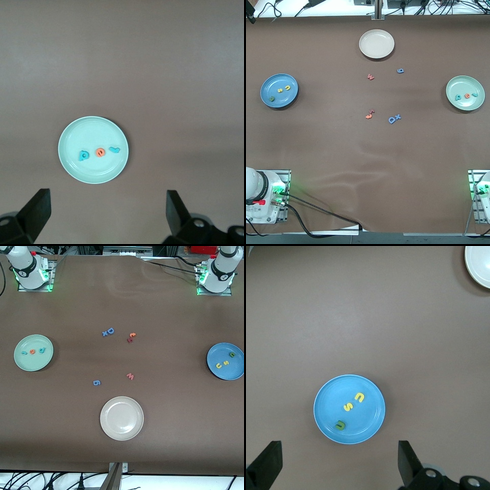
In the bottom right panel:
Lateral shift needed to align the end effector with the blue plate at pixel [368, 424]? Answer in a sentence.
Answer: The lateral move that lines the hand up with the blue plate at pixel [368, 424] is 0.054 meters right.
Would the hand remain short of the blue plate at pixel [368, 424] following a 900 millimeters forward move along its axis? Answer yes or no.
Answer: no
